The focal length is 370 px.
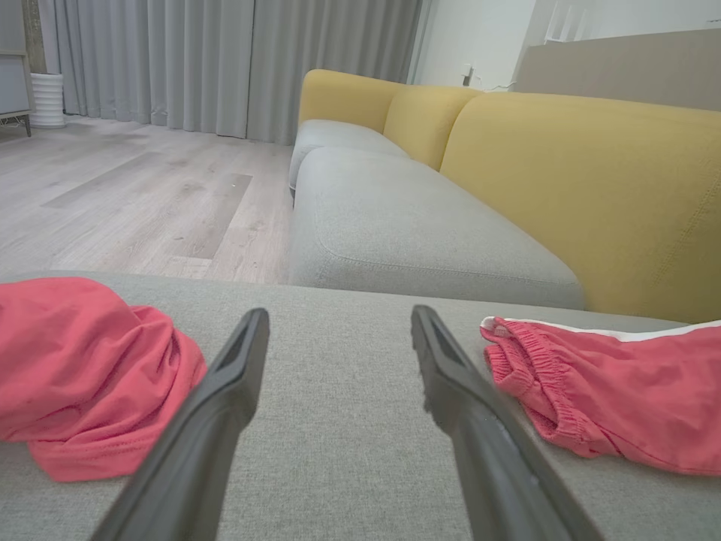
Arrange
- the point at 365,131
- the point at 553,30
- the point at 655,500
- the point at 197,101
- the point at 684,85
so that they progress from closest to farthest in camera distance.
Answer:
the point at 655,500, the point at 684,85, the point at 553,30, the point at 365,131, the point at 197,101

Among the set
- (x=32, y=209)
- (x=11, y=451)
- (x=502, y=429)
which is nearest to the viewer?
(x=502, y=429)

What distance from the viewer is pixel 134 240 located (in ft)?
4.09

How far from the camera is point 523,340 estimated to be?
0.31 meters

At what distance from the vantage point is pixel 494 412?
69 millimetres

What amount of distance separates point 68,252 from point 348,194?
91.5cm

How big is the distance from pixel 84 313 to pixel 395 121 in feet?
8.18

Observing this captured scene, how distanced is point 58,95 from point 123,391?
3.37 meters

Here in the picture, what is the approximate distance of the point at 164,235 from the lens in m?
1.32

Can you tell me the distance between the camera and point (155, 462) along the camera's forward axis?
0.191ft

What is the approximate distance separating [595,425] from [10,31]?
12.441ft

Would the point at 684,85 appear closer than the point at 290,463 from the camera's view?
No

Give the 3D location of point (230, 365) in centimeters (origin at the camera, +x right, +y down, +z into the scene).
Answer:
(-2.9, 2.2, 8.1)

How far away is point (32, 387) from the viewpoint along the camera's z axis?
17.9 centimetres

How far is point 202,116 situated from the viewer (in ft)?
11.00

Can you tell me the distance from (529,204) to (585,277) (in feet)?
0.97

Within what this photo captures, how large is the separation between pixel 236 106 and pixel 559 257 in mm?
3321

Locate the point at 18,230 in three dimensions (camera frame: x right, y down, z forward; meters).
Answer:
(-1.159, -0.139, 1.148)

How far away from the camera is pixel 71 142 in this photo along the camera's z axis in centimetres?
229.5

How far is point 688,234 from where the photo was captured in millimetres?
637

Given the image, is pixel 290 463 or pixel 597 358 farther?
pixel 597 358

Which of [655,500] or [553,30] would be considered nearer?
[655,500]

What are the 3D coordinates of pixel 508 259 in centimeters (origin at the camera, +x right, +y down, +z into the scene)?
(28.2, -2.0, 72.2)
